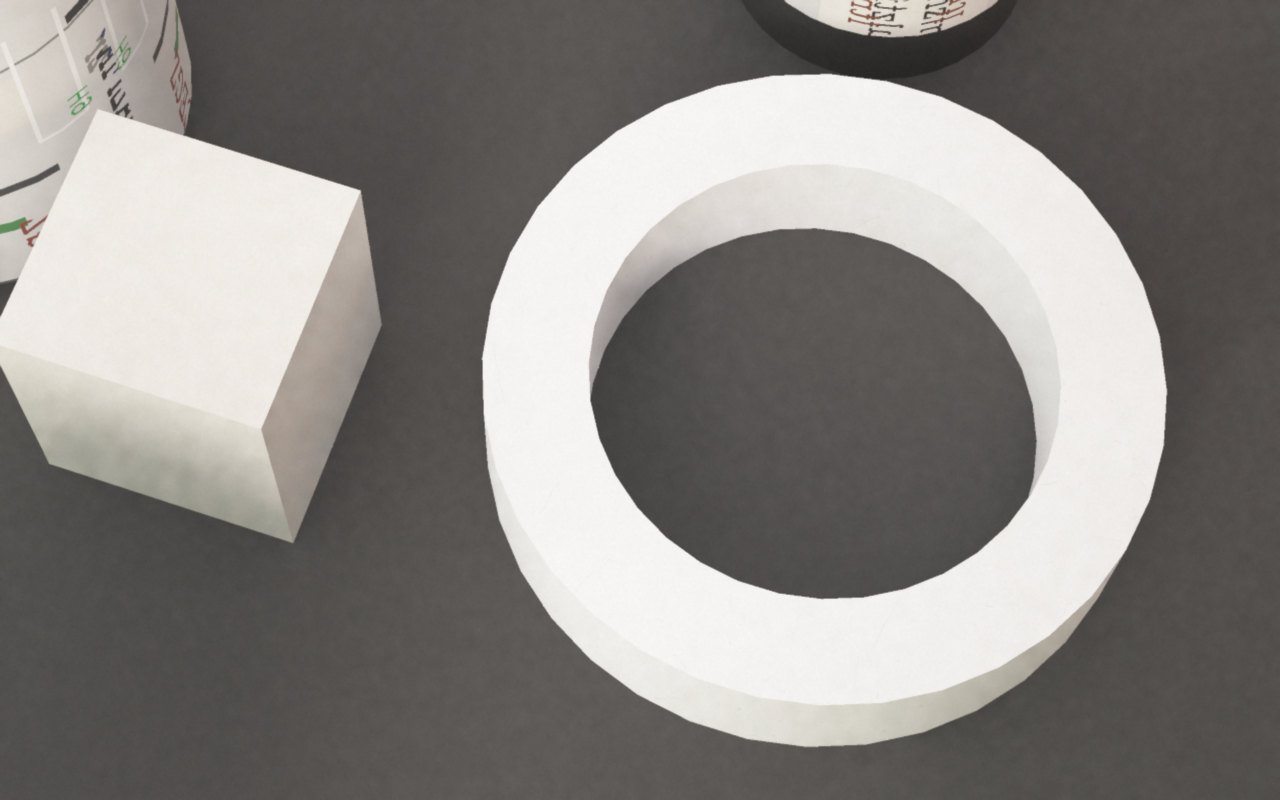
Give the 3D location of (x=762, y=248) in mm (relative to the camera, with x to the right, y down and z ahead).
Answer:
(21, -26, 464)

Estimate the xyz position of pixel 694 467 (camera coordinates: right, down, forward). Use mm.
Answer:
(9, 11, 448)

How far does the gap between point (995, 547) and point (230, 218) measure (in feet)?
0.423

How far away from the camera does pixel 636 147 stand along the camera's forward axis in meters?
0.444

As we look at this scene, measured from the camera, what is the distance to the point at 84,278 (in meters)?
0.403

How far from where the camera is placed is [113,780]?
425mm

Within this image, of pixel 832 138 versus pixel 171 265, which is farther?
pixel 832 138

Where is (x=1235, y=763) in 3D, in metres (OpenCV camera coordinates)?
(0.096, 0.059, 0.431)

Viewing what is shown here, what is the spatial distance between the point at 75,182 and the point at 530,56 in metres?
0.099

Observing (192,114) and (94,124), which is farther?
(192,114)

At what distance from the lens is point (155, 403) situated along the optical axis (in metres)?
0.399

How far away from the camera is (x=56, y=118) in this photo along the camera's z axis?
41.5 centimetres

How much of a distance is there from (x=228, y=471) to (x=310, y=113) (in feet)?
0.270

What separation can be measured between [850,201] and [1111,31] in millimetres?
65

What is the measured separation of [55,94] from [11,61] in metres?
0.016

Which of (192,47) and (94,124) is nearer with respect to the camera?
(94,124)

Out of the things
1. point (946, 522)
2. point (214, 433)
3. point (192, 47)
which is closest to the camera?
point (214, 433)

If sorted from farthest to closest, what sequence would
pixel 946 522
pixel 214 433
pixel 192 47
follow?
pixel 192 47 > pixel 946 522 > pixel 214 433

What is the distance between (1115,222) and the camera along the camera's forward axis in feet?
1.534

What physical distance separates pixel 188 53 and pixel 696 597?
5.61 inches

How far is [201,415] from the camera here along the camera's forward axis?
39.8 cm

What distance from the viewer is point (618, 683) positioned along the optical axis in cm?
43.3

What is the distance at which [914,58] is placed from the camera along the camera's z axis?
1.546 feet
